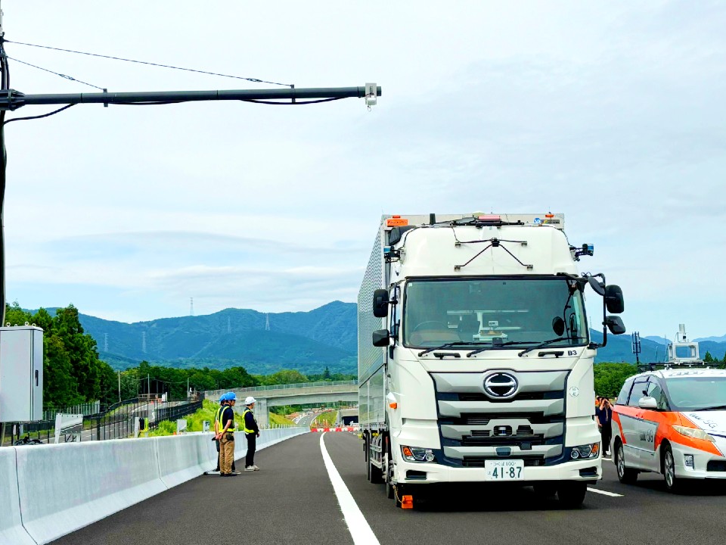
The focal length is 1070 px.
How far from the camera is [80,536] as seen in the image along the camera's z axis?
10.5 metres

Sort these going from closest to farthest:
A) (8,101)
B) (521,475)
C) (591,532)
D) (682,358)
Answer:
(591,532) < (521,475) < (8,101) < (682,358)

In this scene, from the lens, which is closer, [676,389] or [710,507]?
[710,507]

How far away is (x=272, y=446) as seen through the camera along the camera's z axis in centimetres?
5447

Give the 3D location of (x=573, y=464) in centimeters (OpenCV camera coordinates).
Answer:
(237, 216, 1196)

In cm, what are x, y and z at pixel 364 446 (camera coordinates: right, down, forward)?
(4, 327, 2011)

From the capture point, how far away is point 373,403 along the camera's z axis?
16662mm

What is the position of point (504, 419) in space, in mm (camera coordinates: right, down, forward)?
(1568, 1636, 11861)

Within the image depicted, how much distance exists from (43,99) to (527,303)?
274 inches

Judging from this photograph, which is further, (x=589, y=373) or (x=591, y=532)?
(x=589, y=373)

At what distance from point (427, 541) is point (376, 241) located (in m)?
7.05

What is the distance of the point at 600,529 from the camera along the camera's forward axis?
10.1 meters

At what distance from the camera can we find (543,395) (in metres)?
11.9

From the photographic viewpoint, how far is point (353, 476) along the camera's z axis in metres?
21.5

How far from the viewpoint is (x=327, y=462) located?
100.0 ft

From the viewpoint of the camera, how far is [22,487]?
9548 millimetres

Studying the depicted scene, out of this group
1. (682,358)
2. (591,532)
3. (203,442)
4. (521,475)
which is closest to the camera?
(591,532)

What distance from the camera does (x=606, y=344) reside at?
13451 millimetres

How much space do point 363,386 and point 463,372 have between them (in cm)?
860

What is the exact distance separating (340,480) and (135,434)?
2410 cm

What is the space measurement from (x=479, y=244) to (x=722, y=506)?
412 cm

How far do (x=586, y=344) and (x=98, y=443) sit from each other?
19.9 feet

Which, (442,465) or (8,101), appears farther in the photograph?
(8,101)
